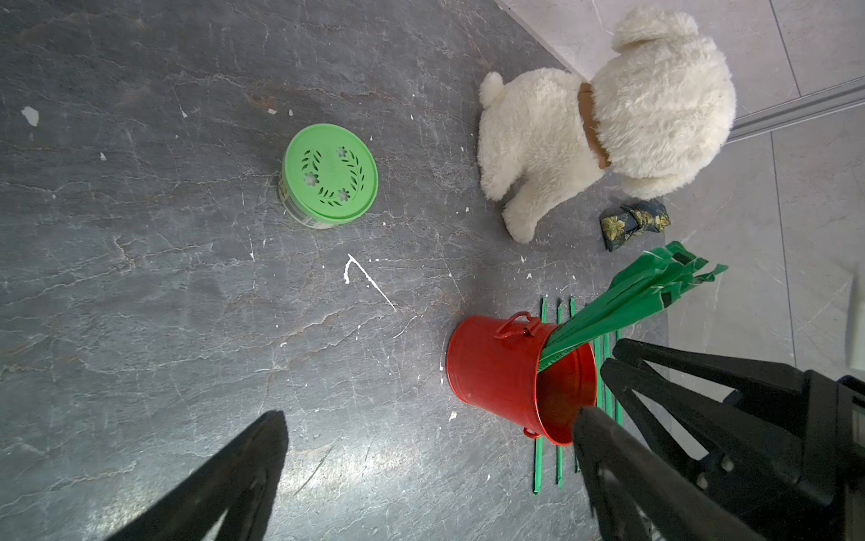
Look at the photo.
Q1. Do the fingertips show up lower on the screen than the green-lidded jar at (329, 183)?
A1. Yes.

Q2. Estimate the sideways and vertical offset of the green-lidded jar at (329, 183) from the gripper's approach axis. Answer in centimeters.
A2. 7.3 cm left / 3.5 cm up.

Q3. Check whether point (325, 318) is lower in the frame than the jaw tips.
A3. No.

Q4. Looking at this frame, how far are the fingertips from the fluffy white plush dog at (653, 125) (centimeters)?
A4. Approximately 30.1 cm.

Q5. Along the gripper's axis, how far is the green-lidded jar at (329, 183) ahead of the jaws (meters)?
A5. Approximately 0.154 m.

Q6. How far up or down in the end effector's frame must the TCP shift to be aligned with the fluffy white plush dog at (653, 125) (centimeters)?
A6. 6.6 cm up.

